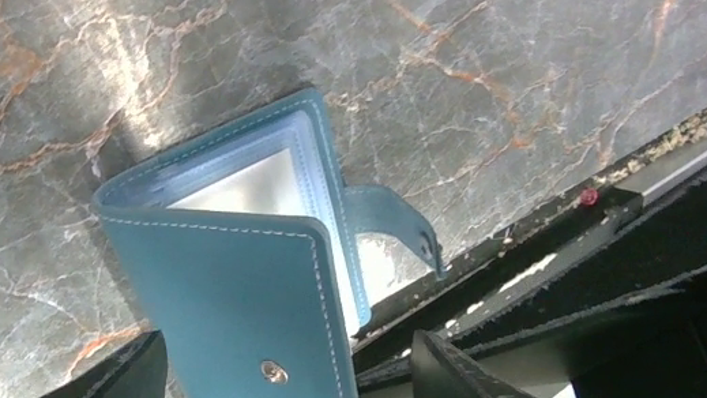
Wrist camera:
Is the card holder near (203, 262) within 1 cm of the gripper's line of approach? Return a boolean.
False
Depth to the card holder, please.
That's 14.6 cm.
